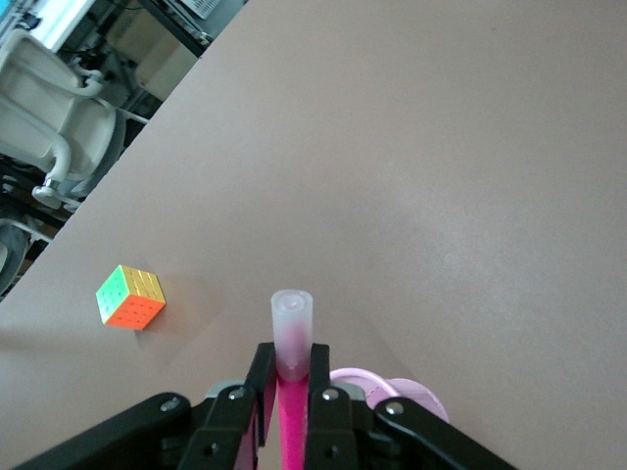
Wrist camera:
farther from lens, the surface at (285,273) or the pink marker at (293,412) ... the surface at (285,273)
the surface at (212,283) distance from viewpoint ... 50.3 cm
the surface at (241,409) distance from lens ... 11.1 cm
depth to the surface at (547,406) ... 27.3 cm
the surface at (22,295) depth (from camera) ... 81.6 cm
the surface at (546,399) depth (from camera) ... 27.4 cm
